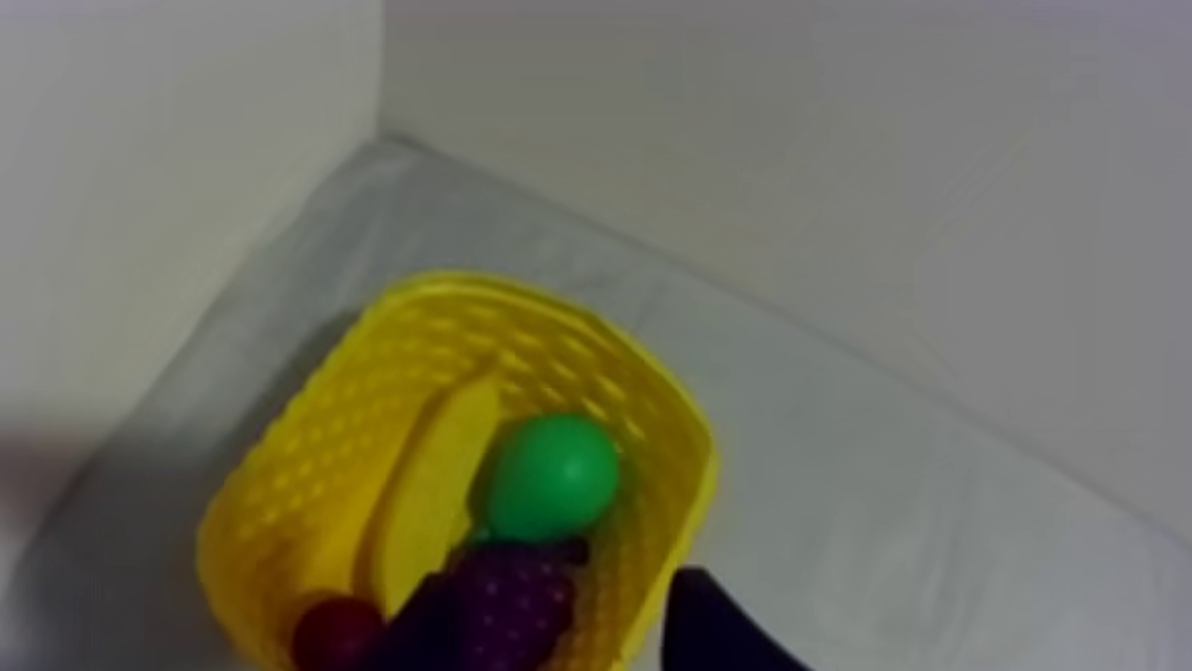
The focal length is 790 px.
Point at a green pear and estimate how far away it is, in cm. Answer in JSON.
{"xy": [552, 475], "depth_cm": 40.1}
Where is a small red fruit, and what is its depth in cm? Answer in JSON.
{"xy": [334, 633], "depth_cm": 33.0}
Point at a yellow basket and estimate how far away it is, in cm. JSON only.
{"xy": [637, 395], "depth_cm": 41.1}
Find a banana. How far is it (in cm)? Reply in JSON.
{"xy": [429, 486], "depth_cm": 41.8}
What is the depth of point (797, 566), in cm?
47.0
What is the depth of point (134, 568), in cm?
38.9
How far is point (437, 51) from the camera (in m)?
0.53
